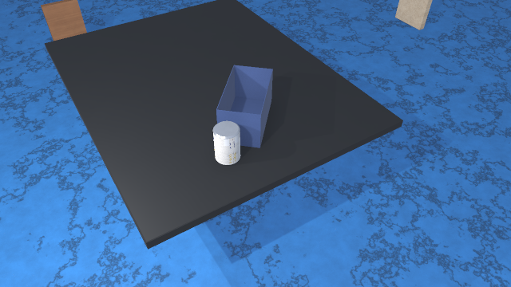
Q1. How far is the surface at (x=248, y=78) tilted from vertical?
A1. 0 degrees.

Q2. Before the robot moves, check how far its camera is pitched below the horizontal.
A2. 43 degrees.

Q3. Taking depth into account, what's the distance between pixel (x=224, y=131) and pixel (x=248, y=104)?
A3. 11.4 inches.

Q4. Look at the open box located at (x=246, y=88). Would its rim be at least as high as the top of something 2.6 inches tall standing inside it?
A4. Yes.

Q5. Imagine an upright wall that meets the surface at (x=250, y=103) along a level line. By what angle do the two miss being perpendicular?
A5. 0 degrees.

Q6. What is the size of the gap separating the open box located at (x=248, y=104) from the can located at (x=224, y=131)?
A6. 0.7 inches.

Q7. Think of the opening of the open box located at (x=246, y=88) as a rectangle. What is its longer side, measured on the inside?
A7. 9.2 inches.

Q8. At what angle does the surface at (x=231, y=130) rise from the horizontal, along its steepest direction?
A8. 1 degree.

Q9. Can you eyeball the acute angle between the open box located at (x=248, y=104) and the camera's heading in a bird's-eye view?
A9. 9 degrees.

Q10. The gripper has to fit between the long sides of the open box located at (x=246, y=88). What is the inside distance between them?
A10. 4.9 inches.

